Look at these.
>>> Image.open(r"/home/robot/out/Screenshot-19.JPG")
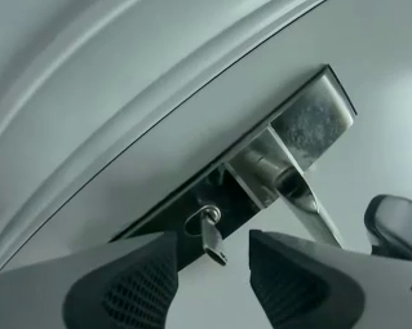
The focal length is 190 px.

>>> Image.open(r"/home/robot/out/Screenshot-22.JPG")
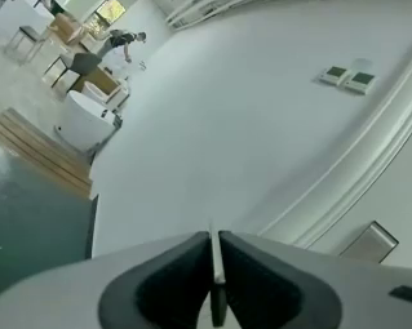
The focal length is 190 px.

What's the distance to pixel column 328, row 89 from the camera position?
The depth is 58.1 cm.
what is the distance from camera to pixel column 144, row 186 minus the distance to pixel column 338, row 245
Close to 66.4 cm.
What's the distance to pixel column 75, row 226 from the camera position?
Around 113.8 cm.
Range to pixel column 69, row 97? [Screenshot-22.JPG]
It's about 175.2 cm away.
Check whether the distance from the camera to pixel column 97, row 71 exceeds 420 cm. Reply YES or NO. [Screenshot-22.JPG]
NO
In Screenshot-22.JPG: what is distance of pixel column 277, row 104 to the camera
The camera is 71.4 cm from pixel column 277, row 104.
